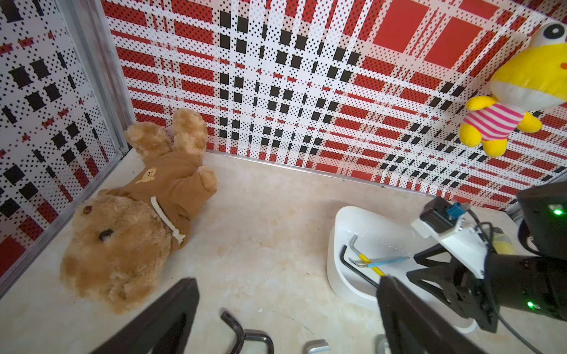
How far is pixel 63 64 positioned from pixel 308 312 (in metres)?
0.558

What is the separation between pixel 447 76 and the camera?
420 mm

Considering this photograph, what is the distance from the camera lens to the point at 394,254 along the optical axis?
44.1 cm

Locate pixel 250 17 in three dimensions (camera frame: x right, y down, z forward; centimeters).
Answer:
(-5.9, -26.7, 35.4)

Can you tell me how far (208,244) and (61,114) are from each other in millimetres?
327

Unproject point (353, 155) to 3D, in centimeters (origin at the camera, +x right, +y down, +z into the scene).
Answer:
(20.8, -6.0, 58.5)

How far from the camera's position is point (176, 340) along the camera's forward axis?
0.279ft

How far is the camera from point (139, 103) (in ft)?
1.548

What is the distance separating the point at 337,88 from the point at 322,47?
0.090 meters

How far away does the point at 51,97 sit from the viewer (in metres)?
0.326

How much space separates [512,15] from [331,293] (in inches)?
21.97

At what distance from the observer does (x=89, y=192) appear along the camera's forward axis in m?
0.425

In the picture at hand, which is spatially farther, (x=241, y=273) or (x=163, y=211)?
(x=241, y=273)

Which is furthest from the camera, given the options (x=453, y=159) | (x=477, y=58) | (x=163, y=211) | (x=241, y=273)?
(x=453, y=159)

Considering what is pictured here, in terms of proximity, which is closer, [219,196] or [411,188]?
[219,196]

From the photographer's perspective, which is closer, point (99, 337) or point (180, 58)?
point (99, 337)

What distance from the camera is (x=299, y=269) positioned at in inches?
14.60

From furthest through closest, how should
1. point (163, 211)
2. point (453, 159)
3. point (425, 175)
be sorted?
point (425, 175)
point (453, 159)
point (163, 211)

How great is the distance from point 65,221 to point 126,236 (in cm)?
25.3

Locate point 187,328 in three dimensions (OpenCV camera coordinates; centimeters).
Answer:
(-4.4, 6.4, 9.2)

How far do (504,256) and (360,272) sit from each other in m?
0.209

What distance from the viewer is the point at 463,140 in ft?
1.398

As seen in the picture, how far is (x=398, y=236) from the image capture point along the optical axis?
439mm
